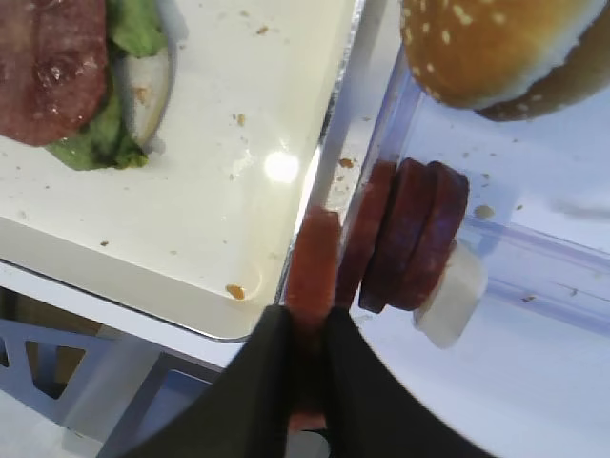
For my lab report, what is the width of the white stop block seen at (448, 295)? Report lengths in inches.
0.6 in.
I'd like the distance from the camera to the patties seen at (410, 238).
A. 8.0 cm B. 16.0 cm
B.
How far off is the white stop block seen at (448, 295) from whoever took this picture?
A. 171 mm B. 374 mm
A.
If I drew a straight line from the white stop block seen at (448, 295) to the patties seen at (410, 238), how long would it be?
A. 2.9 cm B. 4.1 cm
A.
